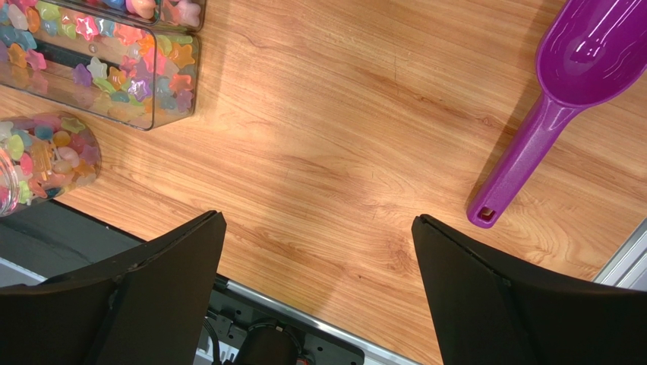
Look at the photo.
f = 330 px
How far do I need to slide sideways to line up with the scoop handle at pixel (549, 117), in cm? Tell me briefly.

Approximately 15.4 cm to the right.

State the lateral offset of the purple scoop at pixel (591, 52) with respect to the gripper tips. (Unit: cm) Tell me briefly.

It's 18.4 cm to the right.

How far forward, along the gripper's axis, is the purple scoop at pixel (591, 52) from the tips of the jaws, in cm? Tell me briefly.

12.4 cm ahead.

